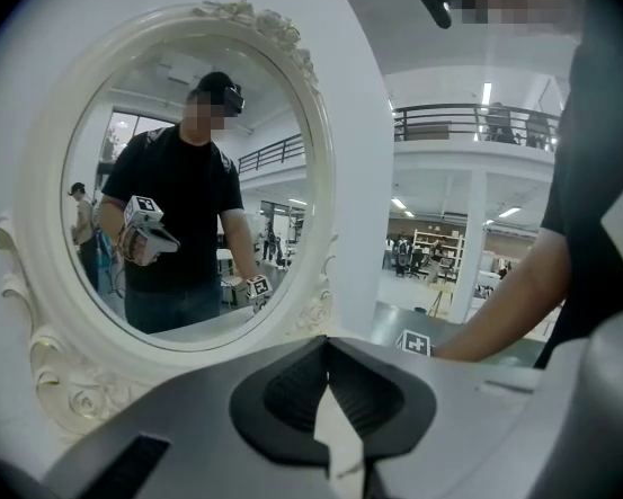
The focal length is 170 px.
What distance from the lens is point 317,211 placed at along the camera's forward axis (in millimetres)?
434

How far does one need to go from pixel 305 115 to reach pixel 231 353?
0.53 metres

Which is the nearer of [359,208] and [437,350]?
[437,350]

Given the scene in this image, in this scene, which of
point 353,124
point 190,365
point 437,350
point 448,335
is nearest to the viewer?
point 190,365

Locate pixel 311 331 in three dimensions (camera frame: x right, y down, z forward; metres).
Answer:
(-0.002, 0.238, 0.461)

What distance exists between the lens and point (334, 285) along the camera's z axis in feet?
1.71

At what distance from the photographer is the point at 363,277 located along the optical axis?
76.5cm

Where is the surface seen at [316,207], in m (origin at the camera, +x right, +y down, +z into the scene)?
(0.011, -0.108, 0.433)

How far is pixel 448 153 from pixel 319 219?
3.06 metres

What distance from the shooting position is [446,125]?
7.043ft

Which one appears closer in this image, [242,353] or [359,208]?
[242,353]

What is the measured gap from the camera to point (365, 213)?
678 millimetres

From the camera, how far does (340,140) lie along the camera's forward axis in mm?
451

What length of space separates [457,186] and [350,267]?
12.592 feet

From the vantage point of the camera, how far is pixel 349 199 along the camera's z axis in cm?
53.6

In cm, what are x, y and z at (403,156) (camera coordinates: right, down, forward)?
(161.1, -167.7, 255.5)

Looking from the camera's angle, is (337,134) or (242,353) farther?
(337,134)

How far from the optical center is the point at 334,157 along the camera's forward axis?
0.41 m

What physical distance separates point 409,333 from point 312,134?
1.726ft

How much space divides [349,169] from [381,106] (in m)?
0.64

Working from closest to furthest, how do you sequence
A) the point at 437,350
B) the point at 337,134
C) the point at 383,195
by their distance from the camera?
the point at 437,350 → the point at 337,134 → the point at 383,195

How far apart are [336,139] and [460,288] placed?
2835 millimetres

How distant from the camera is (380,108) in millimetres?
728
